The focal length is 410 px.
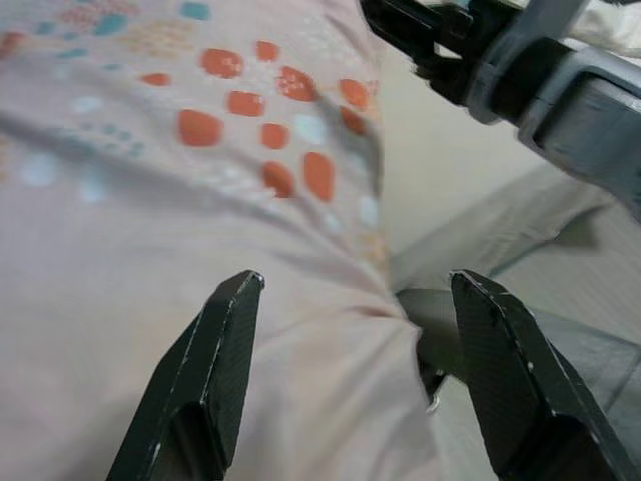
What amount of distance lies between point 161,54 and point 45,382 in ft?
0.766

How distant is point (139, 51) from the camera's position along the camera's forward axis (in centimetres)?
29.7

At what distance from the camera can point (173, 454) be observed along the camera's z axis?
0.066 m

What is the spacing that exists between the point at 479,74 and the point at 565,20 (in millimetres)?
46

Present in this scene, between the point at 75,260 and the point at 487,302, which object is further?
the point at 75,260

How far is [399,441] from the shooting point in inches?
8.57

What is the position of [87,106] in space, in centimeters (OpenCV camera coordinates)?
(-14.9, -8.4, 25.8)

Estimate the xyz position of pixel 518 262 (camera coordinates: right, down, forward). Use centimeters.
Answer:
(43.9, 5.1, 92.1)

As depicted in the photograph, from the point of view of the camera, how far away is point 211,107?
0.283 m

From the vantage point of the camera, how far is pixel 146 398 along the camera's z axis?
0.069 metres

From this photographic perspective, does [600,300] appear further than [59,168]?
Yes

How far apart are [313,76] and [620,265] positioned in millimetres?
956

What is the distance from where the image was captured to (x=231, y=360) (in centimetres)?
8.4

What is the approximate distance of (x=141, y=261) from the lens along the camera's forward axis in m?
0.206

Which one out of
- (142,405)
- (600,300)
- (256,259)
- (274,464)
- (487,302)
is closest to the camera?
(142,405)

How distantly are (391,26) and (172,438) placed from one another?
0.822ft

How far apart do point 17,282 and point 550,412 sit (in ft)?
0.707

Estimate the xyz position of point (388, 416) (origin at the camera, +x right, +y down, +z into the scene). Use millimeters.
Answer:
(35, 95, 219)

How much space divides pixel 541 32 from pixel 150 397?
24.4cm

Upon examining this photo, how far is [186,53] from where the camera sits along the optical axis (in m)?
0.307

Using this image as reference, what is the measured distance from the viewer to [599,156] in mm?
207

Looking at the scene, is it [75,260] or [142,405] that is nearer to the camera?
[142,405]

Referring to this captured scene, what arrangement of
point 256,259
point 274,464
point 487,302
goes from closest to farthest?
point 487,302
point 274,464
point 256,259
